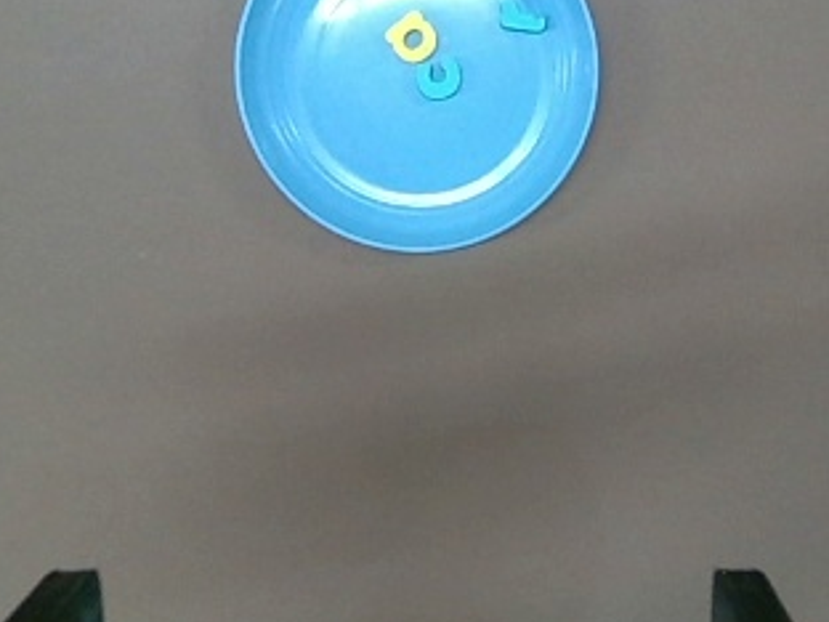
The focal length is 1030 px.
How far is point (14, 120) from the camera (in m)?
0.58
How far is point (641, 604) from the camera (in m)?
0.64
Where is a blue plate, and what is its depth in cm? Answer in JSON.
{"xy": [418, 43], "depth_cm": 57.0}
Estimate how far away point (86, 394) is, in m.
0.61
